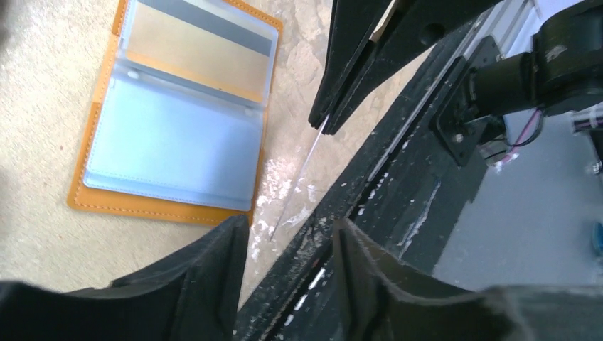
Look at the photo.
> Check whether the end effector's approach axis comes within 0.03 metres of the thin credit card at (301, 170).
nope
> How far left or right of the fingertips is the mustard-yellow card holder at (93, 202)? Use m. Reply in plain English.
That's 0.104 metres left.
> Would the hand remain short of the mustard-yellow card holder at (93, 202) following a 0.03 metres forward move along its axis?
nope
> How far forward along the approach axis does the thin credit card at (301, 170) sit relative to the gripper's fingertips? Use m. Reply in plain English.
0.081 metres from the fingertips.
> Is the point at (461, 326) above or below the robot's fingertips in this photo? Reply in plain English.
The point at (461, 326) appears below the robot's fingertips in the photo.
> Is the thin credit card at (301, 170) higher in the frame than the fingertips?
Yep.
